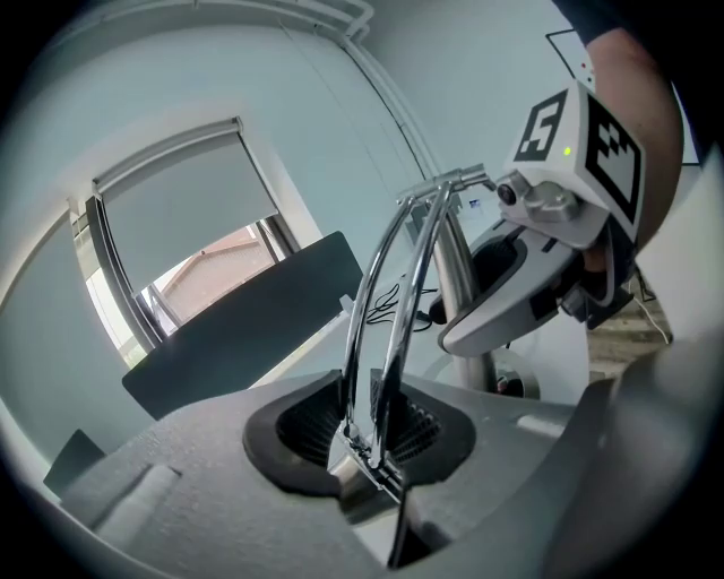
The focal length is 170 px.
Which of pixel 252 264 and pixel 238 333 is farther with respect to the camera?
pixel 252 264

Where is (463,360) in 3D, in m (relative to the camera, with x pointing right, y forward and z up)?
(0.074, 0.107, -0.052)

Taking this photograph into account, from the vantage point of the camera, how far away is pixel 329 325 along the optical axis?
0.538 m

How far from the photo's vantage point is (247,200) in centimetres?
61.2

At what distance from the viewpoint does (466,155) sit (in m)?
1.017

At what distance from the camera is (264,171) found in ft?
2.010

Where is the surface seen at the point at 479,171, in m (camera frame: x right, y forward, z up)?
(0.059, 0.064, 0.058)

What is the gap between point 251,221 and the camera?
630 mm

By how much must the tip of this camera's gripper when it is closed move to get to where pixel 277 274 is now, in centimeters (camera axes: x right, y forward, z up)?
(-23.4, 33.2, 9.1)

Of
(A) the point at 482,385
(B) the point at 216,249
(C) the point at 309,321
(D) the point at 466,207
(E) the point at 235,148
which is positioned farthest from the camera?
(D) the point at 466,207

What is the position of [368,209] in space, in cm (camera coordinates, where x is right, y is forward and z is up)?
(3.8, 74.9, 36.3)

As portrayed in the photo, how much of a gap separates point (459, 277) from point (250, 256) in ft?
3.433

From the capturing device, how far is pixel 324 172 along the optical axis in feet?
2.014

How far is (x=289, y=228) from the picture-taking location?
29.27 inches

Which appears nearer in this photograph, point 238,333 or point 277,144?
point 238,333

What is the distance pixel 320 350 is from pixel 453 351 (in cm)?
41.9

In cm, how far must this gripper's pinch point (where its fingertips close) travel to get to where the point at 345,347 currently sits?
32.2

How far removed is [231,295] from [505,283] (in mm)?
497

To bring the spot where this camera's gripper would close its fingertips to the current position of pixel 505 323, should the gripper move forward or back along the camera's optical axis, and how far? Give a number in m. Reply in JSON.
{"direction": "back", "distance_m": 0.033}

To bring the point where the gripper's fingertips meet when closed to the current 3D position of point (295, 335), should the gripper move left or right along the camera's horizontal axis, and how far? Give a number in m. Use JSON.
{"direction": "left", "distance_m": 0.193}

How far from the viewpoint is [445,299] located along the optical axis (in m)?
0.113

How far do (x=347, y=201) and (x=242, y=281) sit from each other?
2.366 feet

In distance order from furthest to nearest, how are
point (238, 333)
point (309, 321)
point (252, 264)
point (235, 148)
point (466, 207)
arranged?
point (466, 207) > point (252, 264) > point (235, 148) > point (309, 321) > point (238, 333)

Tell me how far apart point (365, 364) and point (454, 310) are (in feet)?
0.882

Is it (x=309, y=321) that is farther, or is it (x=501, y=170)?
(x=501, y=170)

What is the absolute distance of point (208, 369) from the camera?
1.054 ft

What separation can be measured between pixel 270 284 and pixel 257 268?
23.79 inches
